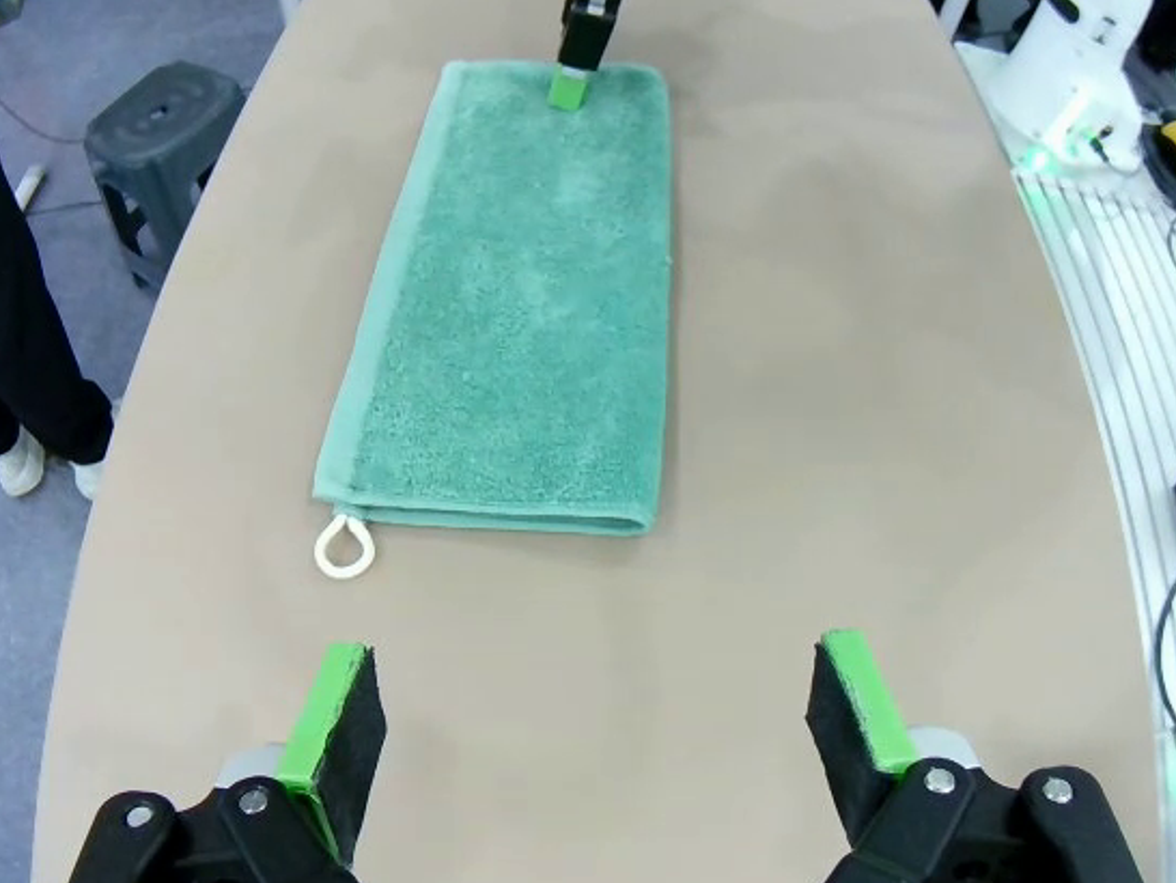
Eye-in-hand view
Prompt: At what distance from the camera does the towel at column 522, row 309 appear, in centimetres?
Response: 43.6

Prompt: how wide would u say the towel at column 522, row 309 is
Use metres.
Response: 0.172

